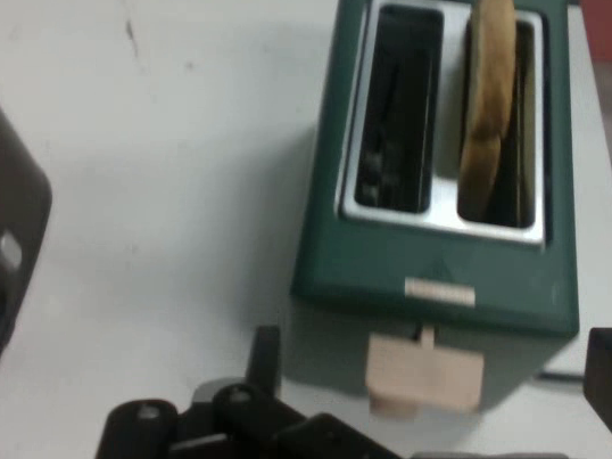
**Depth-wise, which is further back, the spot at pixel (482,62) or the spot at pixel (178,148)?**
spot at pixel (178,148)

**How far back from the lens is the spot at pixel (515,142), in centimetres? Leave out the unit.**
35.7

**How far from the camera would you say the spot at pixel (472,131) is, in centimetres? Leave out the unit.**
30.5

**How far is the spot at pixel (300,38) from where the picture was taken, in centimetres? Leave out the unit.**
57.6

**Please tell me the depth of the spot at pixel (577,224) as seen from the camera. (in centimetres) Leave out the unit.**
50.5

**Estimate how far from the lens the spot at pixel (2,40) is. (in centimetres) Leave out the unit.**
56.2

**How far are the spot at pixel (300,38) and the spot at pixel (482,62) from each other, in centimetres? Leave out the unit.**
30.6

**The spot at pixel (178,148) to the spot at pixel (577,224), how far, in centimetres? Leave out the unit.**
30.1

